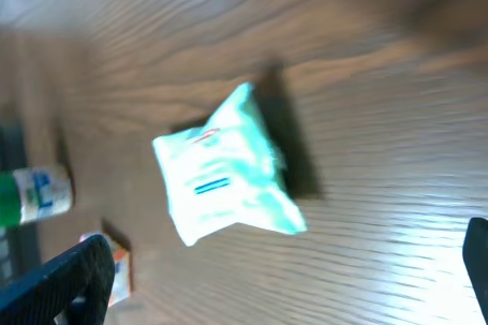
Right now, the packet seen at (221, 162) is 4.3 in from the gripper tips.
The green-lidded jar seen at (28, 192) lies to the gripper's left.
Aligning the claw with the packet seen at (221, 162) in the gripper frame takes 1.3 in to the left and 1.1 in down.
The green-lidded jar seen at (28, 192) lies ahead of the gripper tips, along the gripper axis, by 10.9 in.
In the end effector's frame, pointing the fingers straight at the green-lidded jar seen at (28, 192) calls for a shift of 12.1 in to the left and 6.8 in down.
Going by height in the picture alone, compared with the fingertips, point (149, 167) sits higher.
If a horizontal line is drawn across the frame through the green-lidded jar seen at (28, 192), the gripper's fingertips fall below it.
